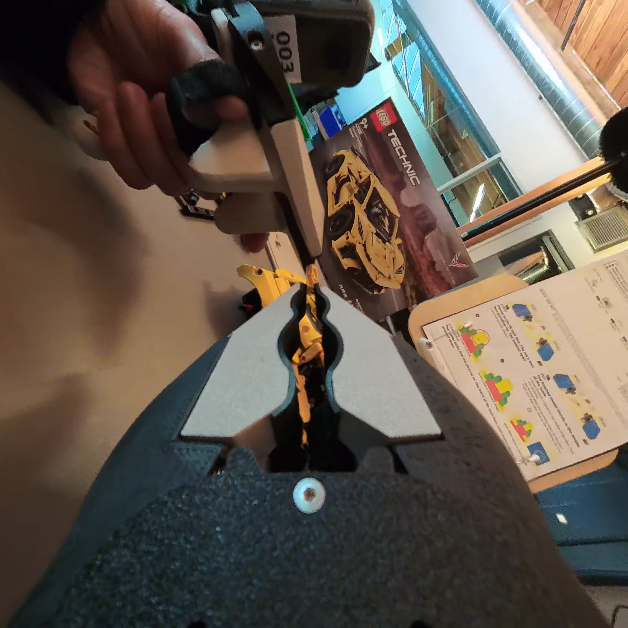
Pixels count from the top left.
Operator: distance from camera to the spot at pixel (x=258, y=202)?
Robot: Close to 172 mm.
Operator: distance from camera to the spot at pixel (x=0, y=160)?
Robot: Close to 142 mm.
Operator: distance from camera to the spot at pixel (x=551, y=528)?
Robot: Close to 3153 mm.
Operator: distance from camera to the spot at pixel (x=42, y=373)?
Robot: Close to 121 mm.
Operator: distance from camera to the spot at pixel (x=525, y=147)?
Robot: Close to 3220 mm.
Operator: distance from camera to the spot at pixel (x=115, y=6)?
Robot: Close to 145 mm.
